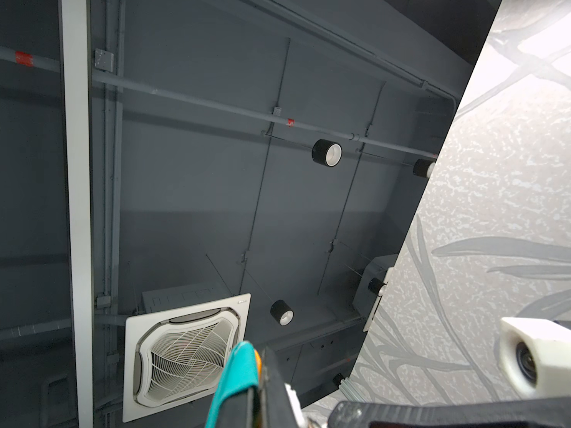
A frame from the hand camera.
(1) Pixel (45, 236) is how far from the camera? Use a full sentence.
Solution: The camera depth at pixel (45, 236) is 1.82 meters.
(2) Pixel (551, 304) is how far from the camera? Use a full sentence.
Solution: The camera depth at pixel (551, 304) is 0.53 meters.
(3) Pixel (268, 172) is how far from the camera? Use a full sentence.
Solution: The camera depth at pixel (268, 172) is 2.85 meters.
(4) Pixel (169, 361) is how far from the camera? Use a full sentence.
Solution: The camera depth at pixel (169, 361) is 1.84 meters.
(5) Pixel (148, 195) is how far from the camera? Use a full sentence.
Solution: The camera depth at pixel (148, 195) is 2.17 meters.
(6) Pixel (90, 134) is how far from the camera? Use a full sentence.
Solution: The camera depth at pixel (90, 134) is 1.05 meters.
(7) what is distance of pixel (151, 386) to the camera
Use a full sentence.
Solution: From where the picture was taken, pixel (151, 386) is about 1.83 meters away.
